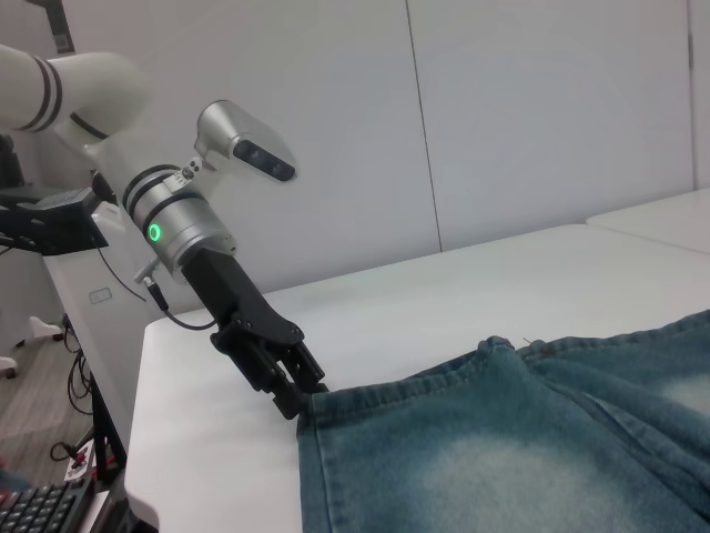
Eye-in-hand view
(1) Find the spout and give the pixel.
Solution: No spout in view
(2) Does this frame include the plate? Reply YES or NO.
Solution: NO
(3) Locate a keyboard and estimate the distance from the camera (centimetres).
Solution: <34, 511>, 46.1 cm
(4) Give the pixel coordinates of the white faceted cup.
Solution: Not in the image
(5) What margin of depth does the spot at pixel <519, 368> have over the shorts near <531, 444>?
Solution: 7.8 cm
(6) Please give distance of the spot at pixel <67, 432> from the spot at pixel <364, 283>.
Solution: 137.5 cm
